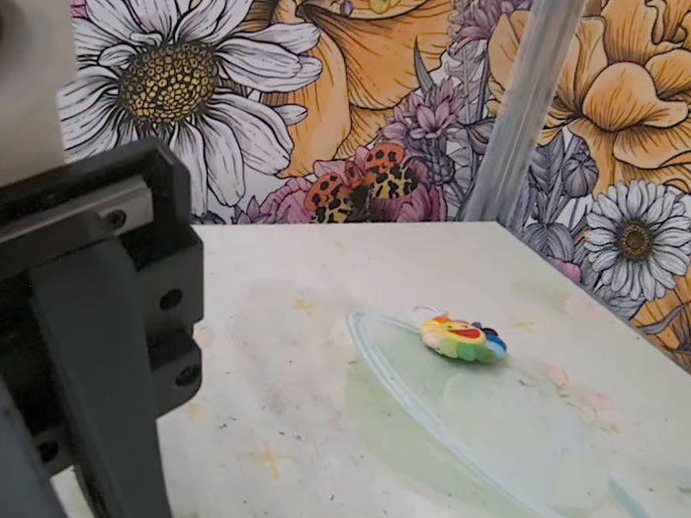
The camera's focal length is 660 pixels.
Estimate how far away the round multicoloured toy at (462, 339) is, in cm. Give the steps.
True size: about 7.3 cm
Edge pixels: (420, 332), (506, 347)
Size in the image = sqrt((506 - 420)^2 + (347 - 332)^2) = 87 px
Depth = focal length * true size / size in the image = 660 * 7.3 / 87 = 55.4 cm
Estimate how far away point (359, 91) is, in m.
0.76
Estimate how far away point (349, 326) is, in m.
0.59
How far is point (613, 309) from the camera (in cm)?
73.9
